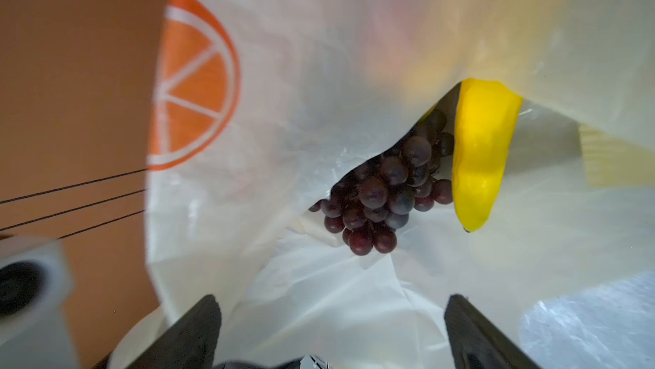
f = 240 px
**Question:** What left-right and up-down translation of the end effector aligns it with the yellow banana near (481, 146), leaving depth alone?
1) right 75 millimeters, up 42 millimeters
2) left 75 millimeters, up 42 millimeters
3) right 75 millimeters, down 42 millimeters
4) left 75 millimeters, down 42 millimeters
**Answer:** 1

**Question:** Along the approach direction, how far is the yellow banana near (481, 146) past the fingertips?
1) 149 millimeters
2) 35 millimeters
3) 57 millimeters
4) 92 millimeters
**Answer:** 3

